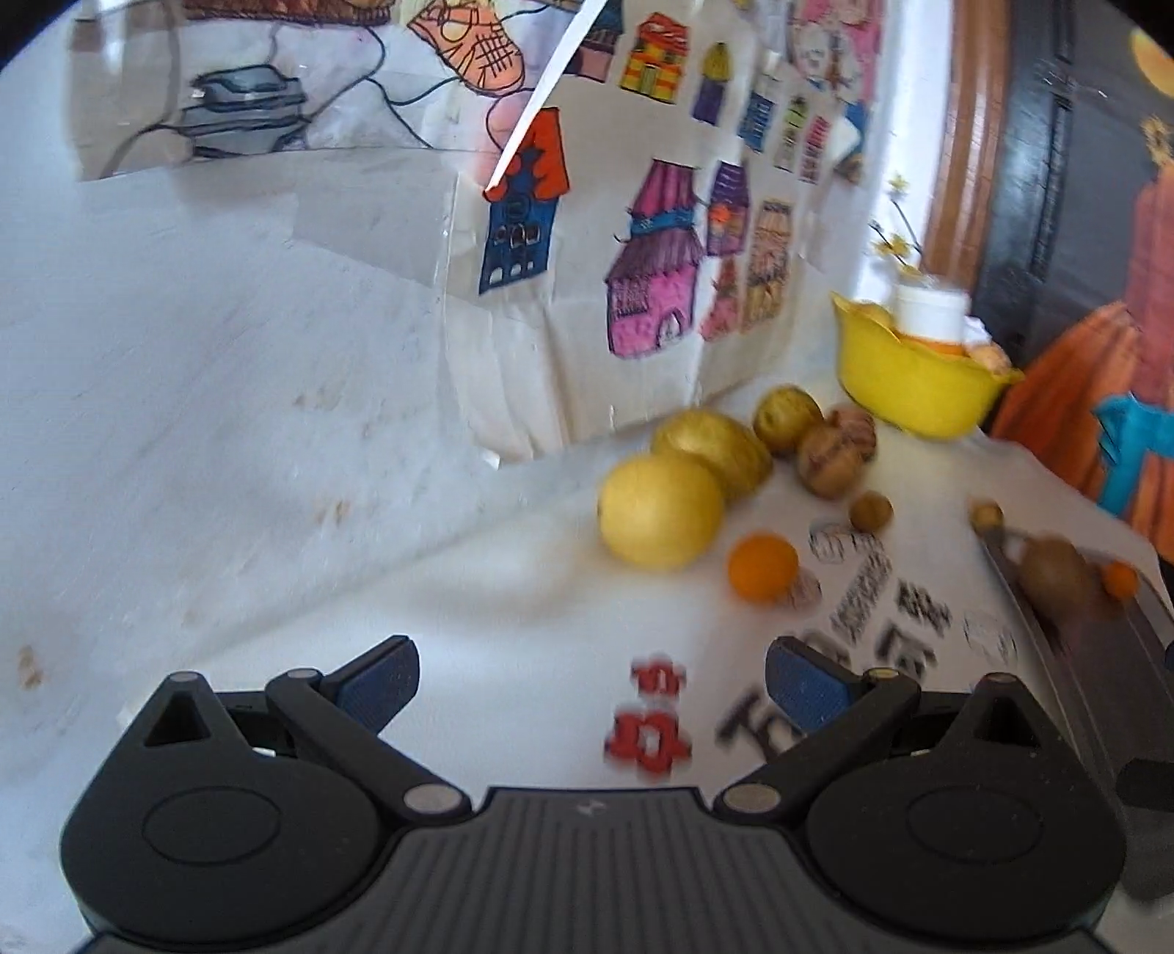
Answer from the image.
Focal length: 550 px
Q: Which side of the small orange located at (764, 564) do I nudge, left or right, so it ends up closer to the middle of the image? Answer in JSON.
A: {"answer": "right"}
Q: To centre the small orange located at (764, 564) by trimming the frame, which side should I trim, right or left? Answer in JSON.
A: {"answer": "left"}
